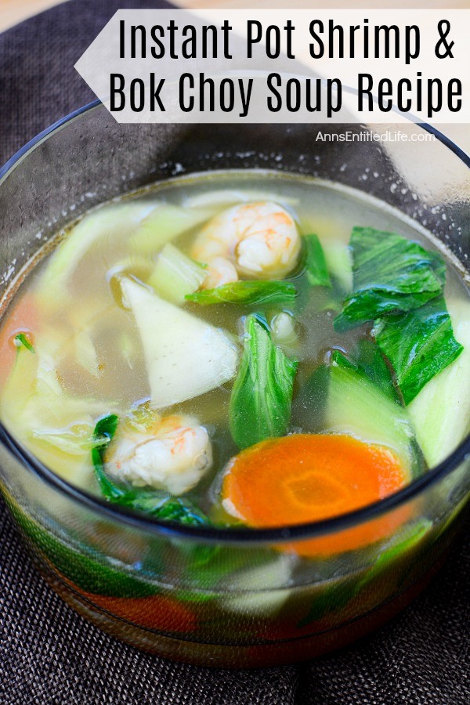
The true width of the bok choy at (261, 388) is 17 millimeters.
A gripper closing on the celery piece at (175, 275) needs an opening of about 16 millimeters.
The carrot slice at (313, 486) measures 32 millimeters across.
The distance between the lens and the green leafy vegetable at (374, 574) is 318 millimeters.
